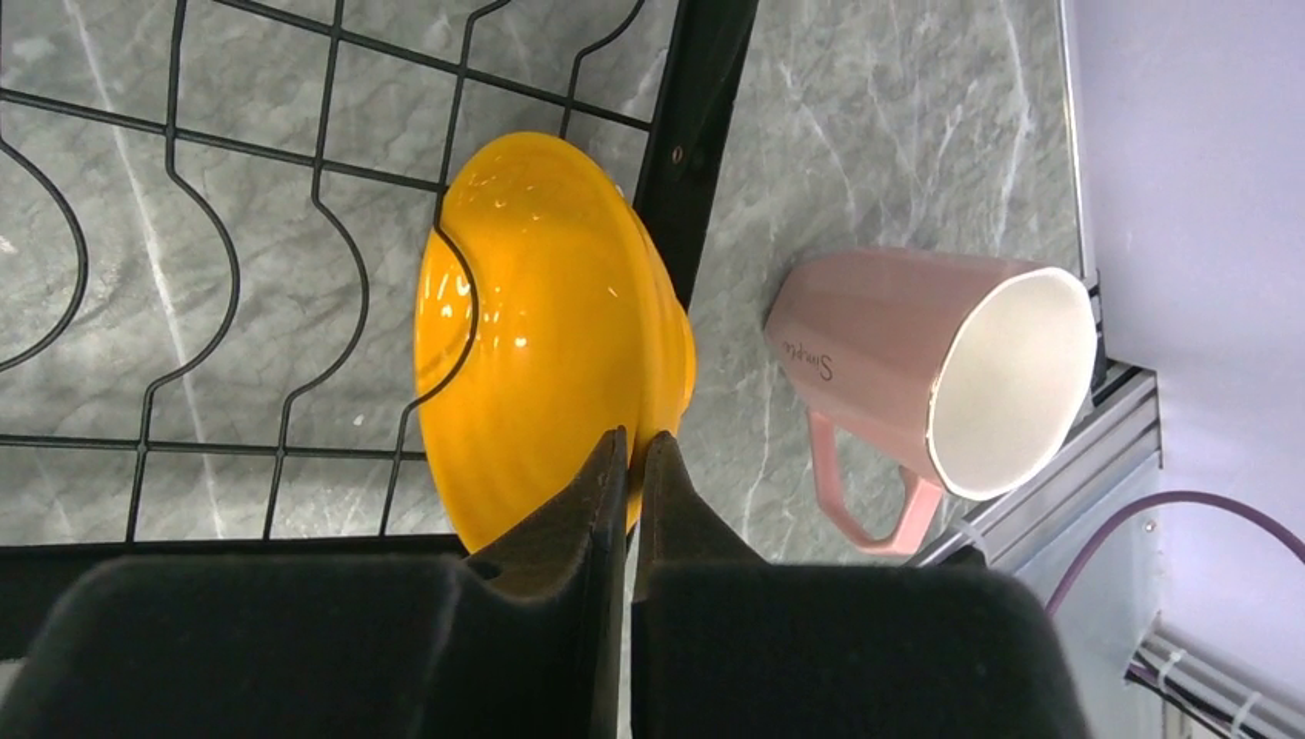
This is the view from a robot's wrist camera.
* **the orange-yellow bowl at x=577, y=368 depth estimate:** 190 mm
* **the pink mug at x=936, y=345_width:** 113 mm
